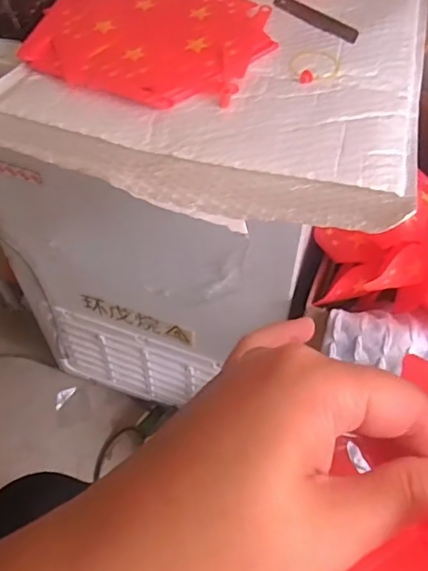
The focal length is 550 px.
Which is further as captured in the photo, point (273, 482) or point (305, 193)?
point (305, 193)

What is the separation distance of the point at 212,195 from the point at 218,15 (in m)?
0.210

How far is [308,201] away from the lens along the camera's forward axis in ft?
1.130

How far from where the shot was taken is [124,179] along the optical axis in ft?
1.116

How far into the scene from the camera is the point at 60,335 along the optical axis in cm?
82.6

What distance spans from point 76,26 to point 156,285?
29.1cm

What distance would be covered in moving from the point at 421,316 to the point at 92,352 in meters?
0.493

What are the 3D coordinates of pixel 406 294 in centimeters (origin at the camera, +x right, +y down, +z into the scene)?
(19.9, 0.9, 57.5)

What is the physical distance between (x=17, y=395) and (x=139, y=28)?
696mm

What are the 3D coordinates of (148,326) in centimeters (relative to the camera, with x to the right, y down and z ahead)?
(-8.5, 5.4, 72.0)

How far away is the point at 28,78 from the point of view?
0.409m

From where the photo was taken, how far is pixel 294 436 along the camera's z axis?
158 millimetres

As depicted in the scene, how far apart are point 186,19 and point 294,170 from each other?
19.5cm

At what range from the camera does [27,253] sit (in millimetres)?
685

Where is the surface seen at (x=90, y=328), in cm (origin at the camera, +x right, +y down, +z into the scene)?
(-17.6, 6.2, 78.3)

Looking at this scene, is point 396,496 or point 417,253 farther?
point 417,253

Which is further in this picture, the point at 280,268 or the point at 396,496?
the point at 280,268

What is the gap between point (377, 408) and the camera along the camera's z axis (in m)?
0.171

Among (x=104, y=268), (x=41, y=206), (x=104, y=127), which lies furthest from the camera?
(x=104, y=268)

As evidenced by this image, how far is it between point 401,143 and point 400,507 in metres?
0.278

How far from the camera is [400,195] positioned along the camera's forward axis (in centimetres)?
34.4

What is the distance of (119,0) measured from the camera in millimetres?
479

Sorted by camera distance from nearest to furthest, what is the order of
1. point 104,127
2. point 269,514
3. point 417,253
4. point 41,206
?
1. point 269,514
2. point 104,127
3. point 417,253
4. point 41,206
